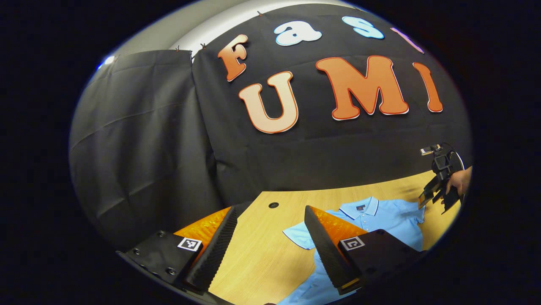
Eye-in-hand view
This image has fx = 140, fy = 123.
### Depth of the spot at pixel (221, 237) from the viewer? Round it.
9 cm

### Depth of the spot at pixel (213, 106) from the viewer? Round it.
75 cm

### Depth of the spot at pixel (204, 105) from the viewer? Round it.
77 cm

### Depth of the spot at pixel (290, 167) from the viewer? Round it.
72 cm

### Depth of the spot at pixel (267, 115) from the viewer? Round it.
65 cm

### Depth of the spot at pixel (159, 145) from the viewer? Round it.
57 cm

